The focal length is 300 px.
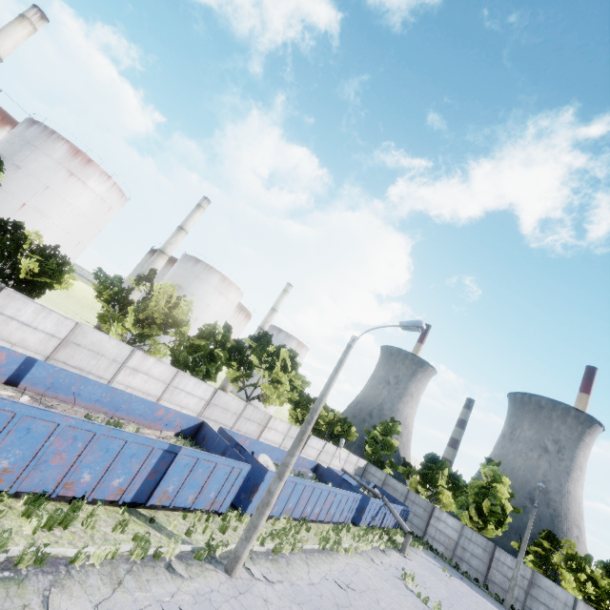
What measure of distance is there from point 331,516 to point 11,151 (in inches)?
1865

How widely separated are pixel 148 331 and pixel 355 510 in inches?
798

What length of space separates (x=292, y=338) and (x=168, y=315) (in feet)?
161

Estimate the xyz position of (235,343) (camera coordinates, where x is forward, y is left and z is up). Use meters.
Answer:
(26.91, 6.10, -3.41)

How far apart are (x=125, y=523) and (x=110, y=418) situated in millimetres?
4672

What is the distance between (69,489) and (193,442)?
6.83 m

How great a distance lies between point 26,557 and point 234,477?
754 cm

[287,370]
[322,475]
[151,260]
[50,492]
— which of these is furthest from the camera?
[151,260]

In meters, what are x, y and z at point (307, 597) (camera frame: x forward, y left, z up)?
(11.05, -0.09, -10.59)

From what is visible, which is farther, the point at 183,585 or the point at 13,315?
the point at 13,315

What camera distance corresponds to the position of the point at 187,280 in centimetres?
5047

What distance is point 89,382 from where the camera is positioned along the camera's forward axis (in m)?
12.2

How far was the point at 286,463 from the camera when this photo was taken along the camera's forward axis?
10.8 meters

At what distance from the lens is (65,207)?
35.6 metres

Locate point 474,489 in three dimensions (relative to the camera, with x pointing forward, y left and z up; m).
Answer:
(33.41, -18.53, -20.20)

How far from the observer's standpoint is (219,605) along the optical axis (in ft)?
27.4

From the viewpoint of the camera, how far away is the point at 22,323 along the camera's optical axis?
40.5 feet

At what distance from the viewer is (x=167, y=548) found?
29.8 feet

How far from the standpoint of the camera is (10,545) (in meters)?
6.64

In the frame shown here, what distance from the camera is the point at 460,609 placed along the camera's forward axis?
19047mm

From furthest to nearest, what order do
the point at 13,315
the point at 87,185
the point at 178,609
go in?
the point at 87,185 → the point at 13,315 → the point at 178,609

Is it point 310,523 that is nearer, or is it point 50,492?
point 50,492

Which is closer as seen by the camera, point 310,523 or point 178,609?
point 178,609
